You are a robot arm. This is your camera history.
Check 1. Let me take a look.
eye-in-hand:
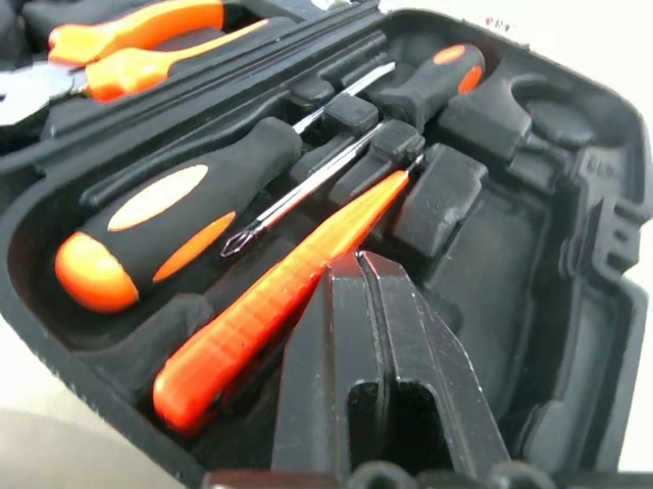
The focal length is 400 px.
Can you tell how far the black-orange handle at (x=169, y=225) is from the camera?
10.1 cm
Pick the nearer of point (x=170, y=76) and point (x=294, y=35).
point (x=170, y=76)
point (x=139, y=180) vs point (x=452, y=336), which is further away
point (x=139, y=180)
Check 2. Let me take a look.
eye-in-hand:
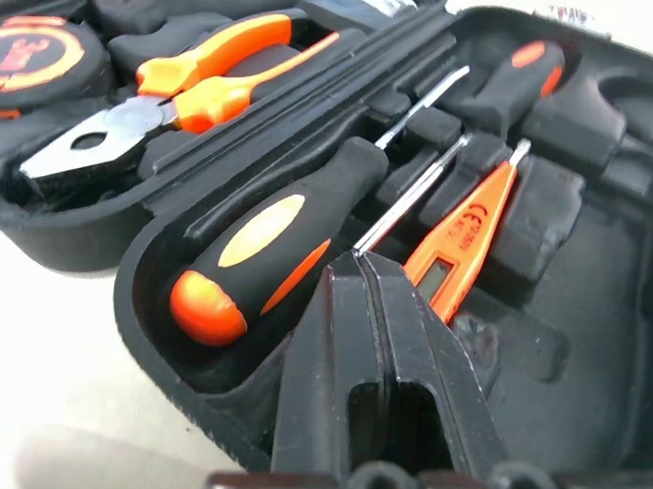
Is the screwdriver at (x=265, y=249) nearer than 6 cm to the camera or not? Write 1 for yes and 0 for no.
0
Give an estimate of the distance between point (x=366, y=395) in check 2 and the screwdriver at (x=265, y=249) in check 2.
5.4 cm
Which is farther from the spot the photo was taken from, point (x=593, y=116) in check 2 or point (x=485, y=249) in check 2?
point (x=593, y=116) in check 2
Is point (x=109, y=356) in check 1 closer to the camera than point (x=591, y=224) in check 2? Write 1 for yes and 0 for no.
1
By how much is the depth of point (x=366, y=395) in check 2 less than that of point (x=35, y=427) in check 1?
3.8 cm
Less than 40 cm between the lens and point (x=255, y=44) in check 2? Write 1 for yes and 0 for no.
1
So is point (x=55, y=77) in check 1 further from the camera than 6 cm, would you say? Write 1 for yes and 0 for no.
1
